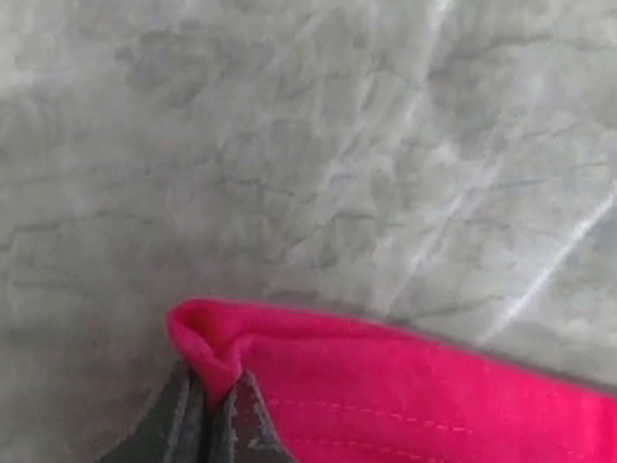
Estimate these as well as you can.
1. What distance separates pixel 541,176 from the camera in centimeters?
19.6 cm
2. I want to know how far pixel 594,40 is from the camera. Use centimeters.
19.8 cm
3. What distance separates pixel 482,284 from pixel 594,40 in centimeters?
5.7 cm
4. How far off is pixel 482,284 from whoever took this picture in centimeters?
19.4 cm
